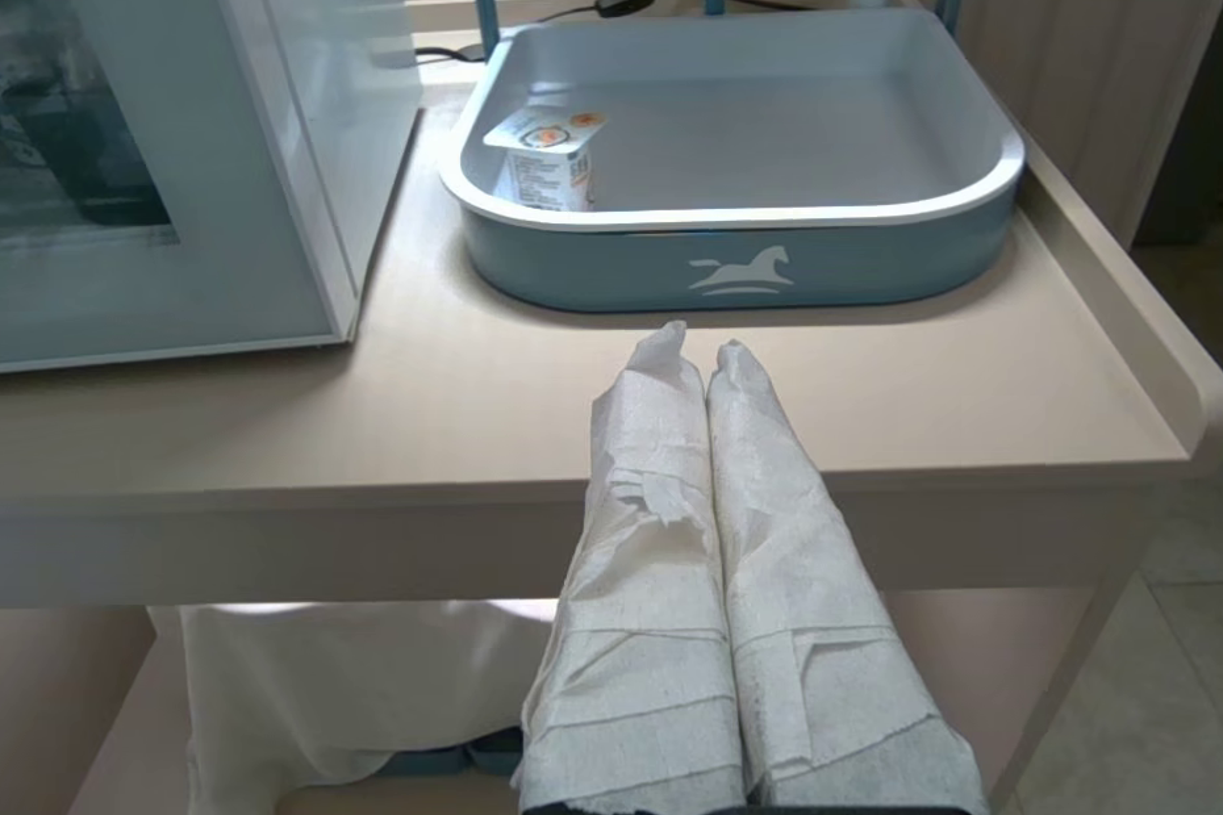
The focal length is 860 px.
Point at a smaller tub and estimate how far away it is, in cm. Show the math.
Position in the image: (550, 161)
Endpoints: (495, 147), (591, 164)
Size in pixels = √((591 - 495)² + (164 - 147)²) = 97 px
Actual size ≈ 5.8 cm
Depth = focal length × actual size / size in pixels = 860 × 5.8 / 97 = 51.4 cm
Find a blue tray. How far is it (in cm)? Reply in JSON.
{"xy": [756, 256], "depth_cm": 46.5}
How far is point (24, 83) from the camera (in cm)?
37.1
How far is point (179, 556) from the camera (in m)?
0.446
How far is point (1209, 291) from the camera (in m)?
1.890
